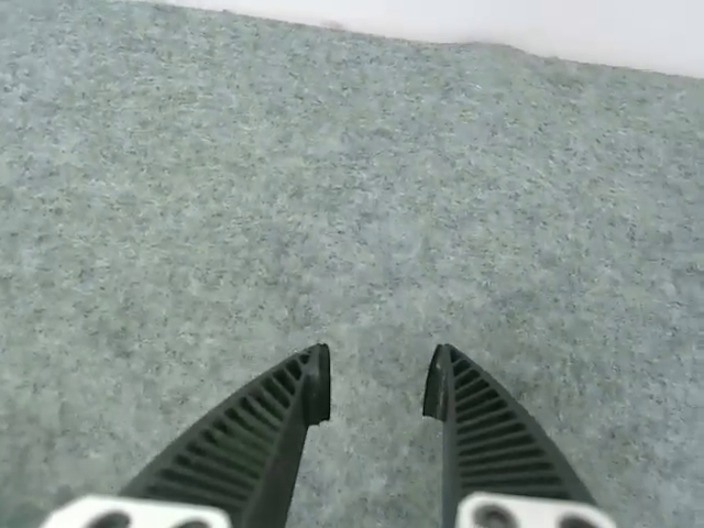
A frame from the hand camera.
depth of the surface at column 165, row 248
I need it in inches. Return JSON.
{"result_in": 9.8}
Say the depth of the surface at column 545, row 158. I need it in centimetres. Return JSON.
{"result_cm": 31.8}
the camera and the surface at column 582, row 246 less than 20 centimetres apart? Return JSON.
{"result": false}
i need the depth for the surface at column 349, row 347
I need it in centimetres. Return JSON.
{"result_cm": 23.6}
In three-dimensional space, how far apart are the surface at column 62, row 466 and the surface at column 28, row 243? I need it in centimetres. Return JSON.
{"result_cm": 11.2}
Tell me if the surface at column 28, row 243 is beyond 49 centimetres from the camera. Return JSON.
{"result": false}
